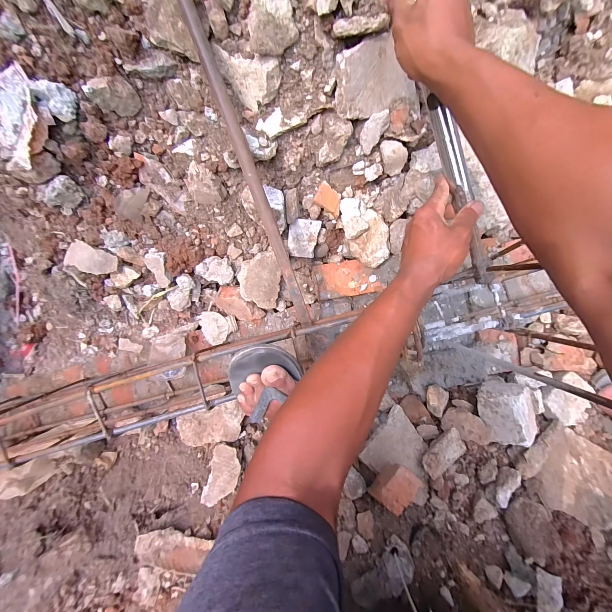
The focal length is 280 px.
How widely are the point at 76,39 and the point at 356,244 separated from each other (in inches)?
21.29

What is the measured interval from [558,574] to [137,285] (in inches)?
37.79

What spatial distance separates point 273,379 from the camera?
0.366 metres

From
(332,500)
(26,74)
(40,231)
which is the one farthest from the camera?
(40,231)

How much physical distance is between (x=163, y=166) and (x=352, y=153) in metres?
0.347

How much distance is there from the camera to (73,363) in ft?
1.973

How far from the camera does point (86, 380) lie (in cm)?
59.0

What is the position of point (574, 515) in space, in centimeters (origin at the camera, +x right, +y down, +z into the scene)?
(50.2, 39.2, 52.2)

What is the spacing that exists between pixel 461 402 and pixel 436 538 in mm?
255

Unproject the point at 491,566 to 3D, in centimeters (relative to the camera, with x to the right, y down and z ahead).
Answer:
(33.9, 47.6, 51.1)

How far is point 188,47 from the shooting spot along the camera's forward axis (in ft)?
1.431

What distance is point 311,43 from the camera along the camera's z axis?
43.0 cm

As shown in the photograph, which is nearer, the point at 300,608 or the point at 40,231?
the point at 300,608

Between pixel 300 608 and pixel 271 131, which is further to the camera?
pixel 271 131

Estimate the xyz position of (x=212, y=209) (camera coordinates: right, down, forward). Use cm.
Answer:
(-18.1, -18.7, 54.0)

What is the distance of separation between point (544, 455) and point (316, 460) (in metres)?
0.581

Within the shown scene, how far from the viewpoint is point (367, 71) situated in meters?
0.454

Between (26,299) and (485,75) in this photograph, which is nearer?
(485,75)

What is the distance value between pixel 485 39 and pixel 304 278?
46.8 centimetres

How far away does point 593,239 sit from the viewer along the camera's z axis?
0.181m

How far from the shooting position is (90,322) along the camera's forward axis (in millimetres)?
589

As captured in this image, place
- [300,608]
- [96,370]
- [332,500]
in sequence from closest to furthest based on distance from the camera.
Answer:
[300,608], [332,500], [96,370]

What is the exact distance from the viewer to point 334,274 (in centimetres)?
60.2
